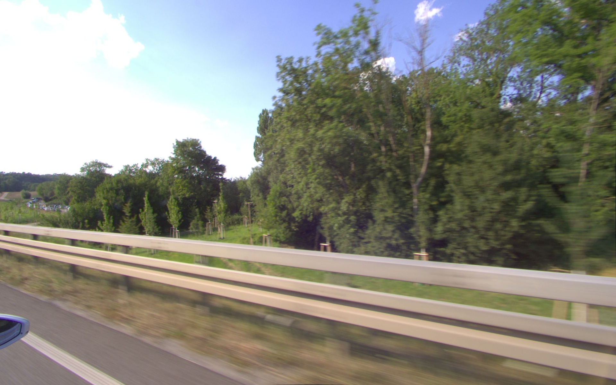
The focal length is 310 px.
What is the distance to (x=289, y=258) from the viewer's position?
84.5ft

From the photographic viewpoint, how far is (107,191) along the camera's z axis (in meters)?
47.1

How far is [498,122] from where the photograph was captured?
23.7 m

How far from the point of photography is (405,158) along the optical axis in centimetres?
2402

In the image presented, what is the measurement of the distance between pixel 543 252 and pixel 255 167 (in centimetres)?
4618

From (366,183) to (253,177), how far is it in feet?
109

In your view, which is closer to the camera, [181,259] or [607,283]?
[181,259]

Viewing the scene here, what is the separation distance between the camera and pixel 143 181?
4842cm

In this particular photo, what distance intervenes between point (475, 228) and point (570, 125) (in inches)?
630

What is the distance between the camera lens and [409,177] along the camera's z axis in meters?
22.6

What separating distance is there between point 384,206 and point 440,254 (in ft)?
15.3

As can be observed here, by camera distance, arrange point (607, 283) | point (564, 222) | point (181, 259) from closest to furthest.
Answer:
1. point (181, 259)
2. point (607, 283)
3. point (564, 222)

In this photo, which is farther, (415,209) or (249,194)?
(249,194)

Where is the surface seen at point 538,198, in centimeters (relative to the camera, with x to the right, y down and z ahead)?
(1193, -1, 1635)

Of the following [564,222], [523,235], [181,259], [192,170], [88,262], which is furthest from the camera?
[192,170]

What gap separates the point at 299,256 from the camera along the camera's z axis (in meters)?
28.5

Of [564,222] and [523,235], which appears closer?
[564,222]

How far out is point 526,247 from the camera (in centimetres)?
1821

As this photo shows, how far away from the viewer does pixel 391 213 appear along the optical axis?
19.7 metres

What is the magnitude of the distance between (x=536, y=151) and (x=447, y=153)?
39.0 feet

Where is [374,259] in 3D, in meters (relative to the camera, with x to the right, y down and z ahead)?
(4.67, 4.14, 22.23)

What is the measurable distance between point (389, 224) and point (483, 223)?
6045 millimetres

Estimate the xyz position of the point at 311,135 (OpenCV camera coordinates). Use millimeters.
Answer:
(218, -4457, 23246)
